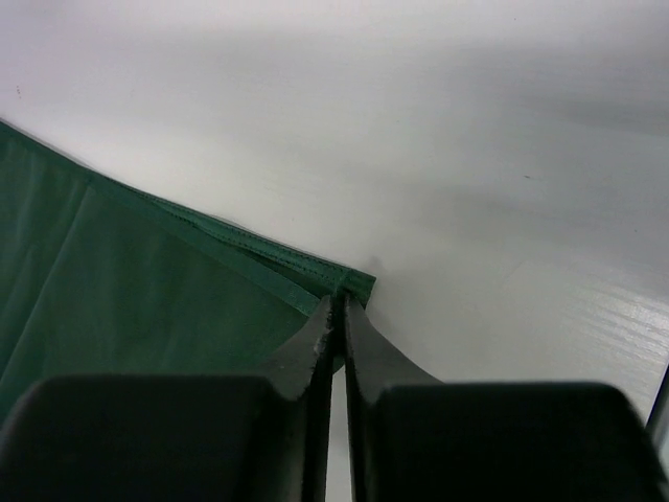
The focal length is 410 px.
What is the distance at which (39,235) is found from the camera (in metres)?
0.264

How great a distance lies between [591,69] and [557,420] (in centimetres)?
15.4

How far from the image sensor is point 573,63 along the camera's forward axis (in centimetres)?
14.7

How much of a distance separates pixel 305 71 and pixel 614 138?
0.134 meters

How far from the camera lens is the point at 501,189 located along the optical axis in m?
0.150

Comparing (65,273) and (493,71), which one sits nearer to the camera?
(493,71)

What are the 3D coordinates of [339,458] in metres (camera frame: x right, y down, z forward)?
(0.000, 0.080, 0.159)

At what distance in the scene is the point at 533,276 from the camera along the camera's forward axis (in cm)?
14.0

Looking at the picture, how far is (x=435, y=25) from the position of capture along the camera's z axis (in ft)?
0.564

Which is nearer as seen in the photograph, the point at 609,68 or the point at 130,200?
the point at 609,68

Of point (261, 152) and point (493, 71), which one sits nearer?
point (493, 71)

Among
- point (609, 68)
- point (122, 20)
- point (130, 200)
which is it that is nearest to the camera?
point (609, 68)

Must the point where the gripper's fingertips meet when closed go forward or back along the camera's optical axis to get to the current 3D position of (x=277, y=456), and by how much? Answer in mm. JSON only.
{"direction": "back", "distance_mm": 107}

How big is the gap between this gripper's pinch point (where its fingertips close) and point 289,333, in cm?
3.4

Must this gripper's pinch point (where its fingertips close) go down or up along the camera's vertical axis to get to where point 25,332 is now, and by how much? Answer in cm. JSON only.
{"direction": "down", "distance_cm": 3.1}

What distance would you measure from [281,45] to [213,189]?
0.081 m

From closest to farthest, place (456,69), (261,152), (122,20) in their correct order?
1. (456,69)
2. (261,152)
3. (122,20)

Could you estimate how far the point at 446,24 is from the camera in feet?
0.558

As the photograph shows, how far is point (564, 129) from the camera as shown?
144 millimetres

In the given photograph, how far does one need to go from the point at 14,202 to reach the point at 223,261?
195 millimetres

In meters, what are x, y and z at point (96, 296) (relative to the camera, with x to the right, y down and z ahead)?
(-0.139, 0.025, 0.232)

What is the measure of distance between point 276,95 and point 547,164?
5.06 inches

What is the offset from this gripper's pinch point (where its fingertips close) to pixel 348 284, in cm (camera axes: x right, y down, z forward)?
(0.5, -0.6, 1.6)

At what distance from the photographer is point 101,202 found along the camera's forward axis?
24.4cm

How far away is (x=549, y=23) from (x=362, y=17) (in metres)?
0.081

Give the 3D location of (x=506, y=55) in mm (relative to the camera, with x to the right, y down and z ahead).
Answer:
(64, -76, 157)

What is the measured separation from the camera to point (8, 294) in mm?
266
